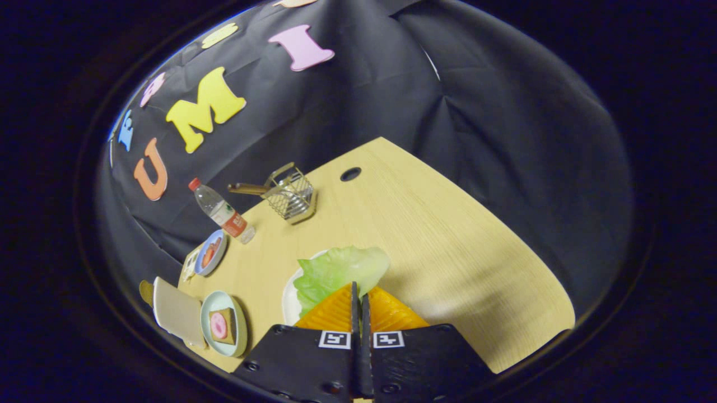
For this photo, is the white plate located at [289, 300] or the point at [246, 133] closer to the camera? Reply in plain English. The white plate located at [289, 300], by the look of it.
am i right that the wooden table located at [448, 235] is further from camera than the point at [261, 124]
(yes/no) No.
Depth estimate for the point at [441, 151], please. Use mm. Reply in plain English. Roughly 706 mm from the viewpoint.
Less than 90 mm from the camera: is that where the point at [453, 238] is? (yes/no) No.
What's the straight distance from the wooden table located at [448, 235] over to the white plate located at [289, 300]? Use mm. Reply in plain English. I get 245 mm.
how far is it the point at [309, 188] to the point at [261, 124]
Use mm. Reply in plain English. ~396 mm
